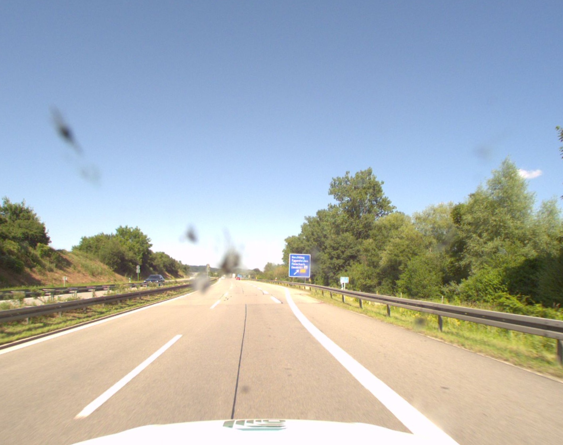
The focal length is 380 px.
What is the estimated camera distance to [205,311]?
16.9 meters

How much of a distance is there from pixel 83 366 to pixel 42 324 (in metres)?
5.54

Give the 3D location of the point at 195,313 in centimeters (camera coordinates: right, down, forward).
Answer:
(-368, 384, 1568)

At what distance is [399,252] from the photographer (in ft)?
173

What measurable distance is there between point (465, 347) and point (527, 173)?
3308 cm

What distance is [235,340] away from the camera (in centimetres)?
890

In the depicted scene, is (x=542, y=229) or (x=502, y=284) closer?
(x=502, y=284)

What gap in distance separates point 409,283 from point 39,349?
4335 cm

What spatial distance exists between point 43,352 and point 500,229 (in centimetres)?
3578

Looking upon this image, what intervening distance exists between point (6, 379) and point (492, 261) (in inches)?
1389

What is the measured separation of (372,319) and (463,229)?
1099 inches

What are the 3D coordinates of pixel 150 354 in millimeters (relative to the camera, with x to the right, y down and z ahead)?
(-2641, 2614, 7245)

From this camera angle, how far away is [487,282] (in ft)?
102

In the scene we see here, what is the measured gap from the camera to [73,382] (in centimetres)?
525

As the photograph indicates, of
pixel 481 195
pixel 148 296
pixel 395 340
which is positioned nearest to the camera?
pixel 395 340

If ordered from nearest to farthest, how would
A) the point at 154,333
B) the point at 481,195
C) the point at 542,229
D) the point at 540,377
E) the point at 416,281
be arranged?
the point at 540,377 < the point at 154,333 < the point at 542,229 < the point at 481,195 < the point at 416,281

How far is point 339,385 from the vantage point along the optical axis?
17.0 ft

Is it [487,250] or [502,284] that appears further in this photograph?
[487,250]

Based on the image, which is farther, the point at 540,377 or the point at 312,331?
the point at 312,331

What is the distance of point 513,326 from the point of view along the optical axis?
24.2 ft

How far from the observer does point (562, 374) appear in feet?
18.8

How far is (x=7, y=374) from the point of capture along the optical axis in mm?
5779

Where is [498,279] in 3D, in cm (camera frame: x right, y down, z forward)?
(1606, 437, 2995)
